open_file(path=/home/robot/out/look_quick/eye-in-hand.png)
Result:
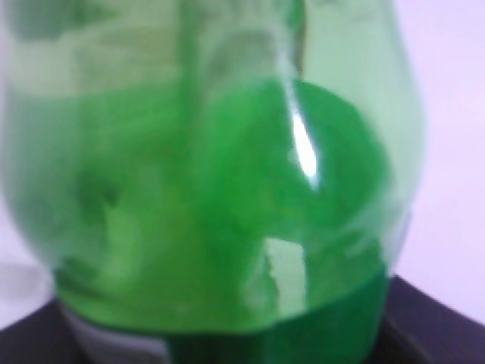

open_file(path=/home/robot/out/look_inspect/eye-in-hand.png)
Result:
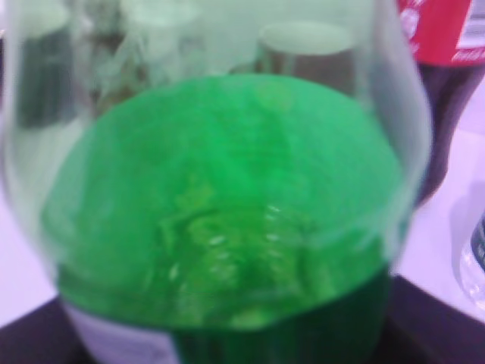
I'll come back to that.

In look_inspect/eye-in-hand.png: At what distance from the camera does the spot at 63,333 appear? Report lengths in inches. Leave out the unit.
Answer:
2.5
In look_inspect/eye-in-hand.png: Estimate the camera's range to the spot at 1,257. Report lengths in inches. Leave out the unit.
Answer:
7.2
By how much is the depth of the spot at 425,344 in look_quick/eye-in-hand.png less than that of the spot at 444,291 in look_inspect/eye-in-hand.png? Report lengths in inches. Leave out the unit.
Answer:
4.1
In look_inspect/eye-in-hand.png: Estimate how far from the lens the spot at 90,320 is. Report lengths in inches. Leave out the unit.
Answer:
2.7
